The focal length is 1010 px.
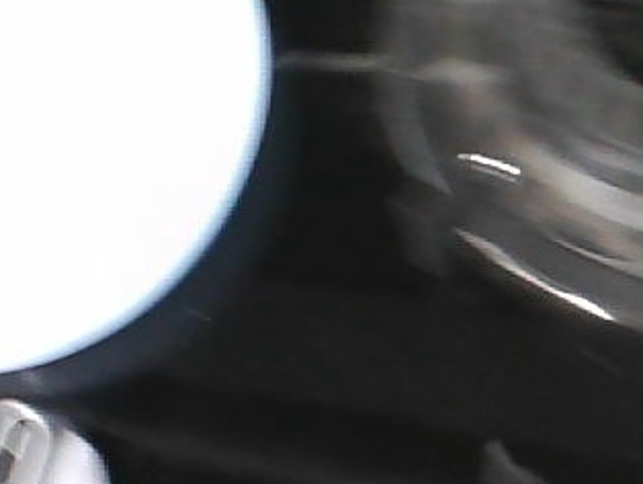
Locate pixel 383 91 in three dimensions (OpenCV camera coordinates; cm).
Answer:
(2.0, -4.8, 32.8)

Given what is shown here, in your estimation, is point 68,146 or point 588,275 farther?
point 68,146

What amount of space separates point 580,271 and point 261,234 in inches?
3.78

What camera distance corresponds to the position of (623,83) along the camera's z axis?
28.1 cm

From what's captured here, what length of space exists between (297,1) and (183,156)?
2.67 inches

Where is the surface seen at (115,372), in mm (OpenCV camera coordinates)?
(-64, 41, 311)

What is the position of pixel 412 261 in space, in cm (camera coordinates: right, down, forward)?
(2.7, 0.6, 30.7)

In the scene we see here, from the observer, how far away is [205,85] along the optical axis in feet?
1.072

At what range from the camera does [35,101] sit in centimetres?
34.4

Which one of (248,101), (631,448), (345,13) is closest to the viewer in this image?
(631,448)

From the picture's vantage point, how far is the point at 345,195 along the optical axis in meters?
0.318

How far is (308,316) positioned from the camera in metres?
0.307

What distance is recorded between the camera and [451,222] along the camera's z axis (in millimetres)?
305

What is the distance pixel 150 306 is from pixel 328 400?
0.065 m

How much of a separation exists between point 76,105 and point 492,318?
0.512 feet

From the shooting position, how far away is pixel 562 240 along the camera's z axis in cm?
29.2

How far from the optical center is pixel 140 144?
1.085 feet

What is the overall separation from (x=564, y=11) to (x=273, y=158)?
3.82 inches

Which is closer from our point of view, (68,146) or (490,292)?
(490,292)

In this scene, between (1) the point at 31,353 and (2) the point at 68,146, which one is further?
(2) the point at 68,146

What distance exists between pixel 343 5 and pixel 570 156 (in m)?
0.097

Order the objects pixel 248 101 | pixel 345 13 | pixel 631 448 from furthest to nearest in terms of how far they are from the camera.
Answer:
1. pixel 345 13
2. pixel 248 101
3. pixel 631 448

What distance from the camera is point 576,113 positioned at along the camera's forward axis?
0.913 feet
